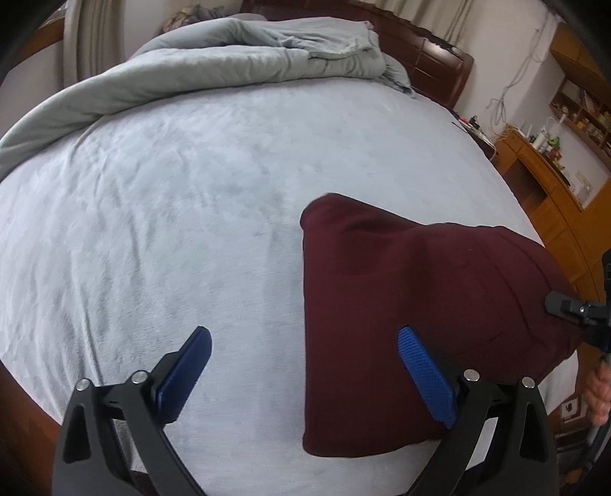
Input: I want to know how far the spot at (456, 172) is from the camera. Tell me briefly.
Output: From where the picture was taken, the spot at (456, 172) is about 58.2 cm away.
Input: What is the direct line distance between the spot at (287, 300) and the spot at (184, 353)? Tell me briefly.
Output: The distance separating the spot at (287, 300) and the spot at (184, 353) is roughly 14.8 cm.
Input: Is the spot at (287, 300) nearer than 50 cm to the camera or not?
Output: yes
